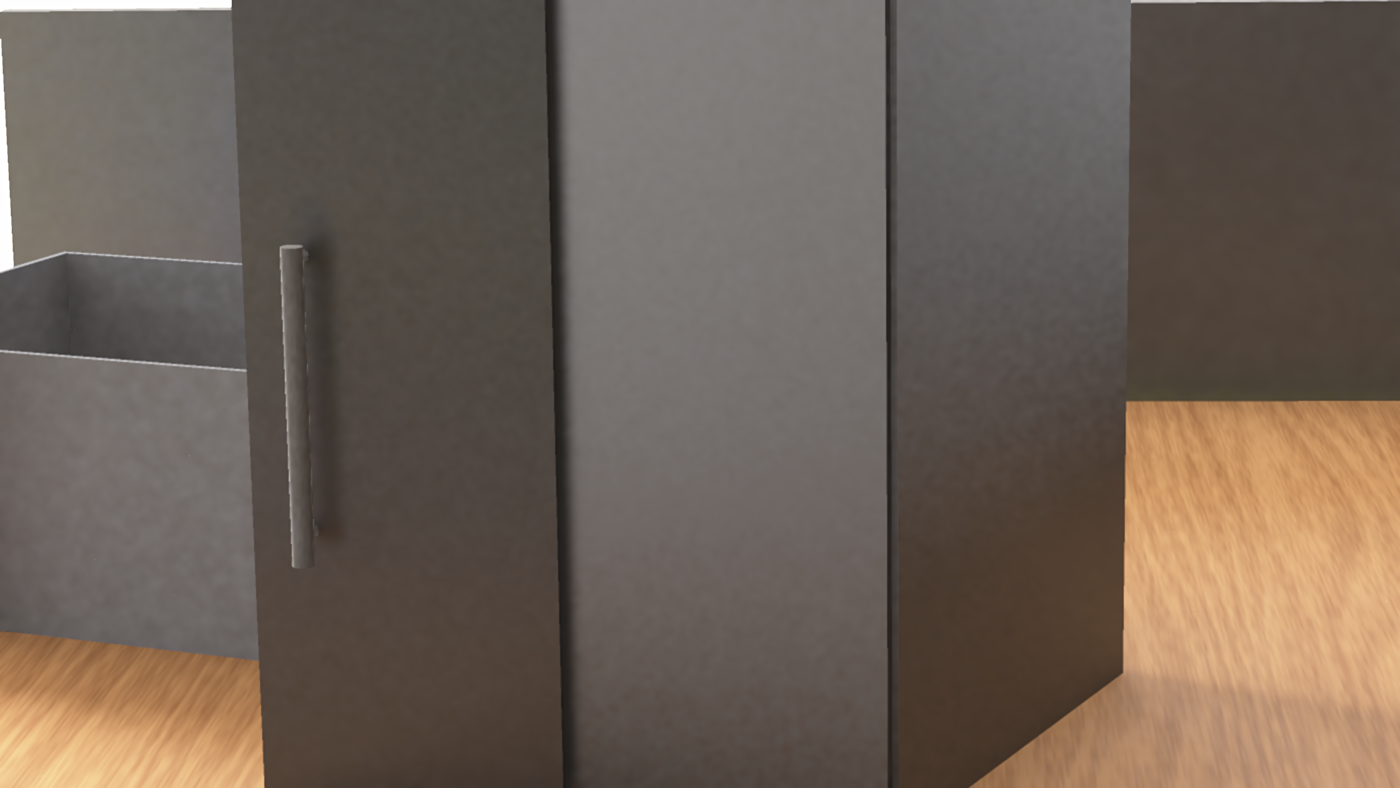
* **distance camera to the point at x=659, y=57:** 5.6ft
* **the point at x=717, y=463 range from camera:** 5.7ft
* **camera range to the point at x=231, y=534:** 6.7ft
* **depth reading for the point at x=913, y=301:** 5.6ft
